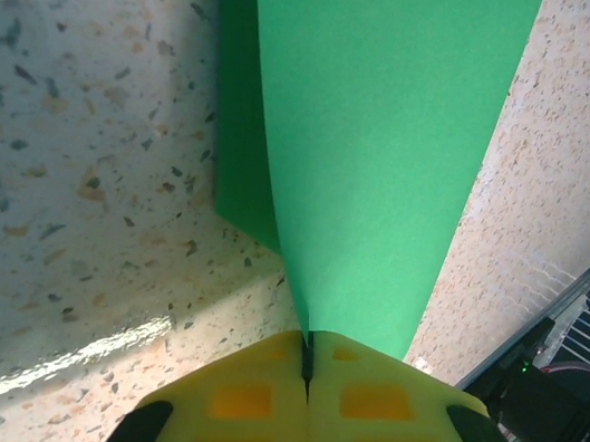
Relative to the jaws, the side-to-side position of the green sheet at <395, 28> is 17 mm right.
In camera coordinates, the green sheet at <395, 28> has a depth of 87 mm.
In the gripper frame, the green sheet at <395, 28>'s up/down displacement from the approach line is 63 mm up.
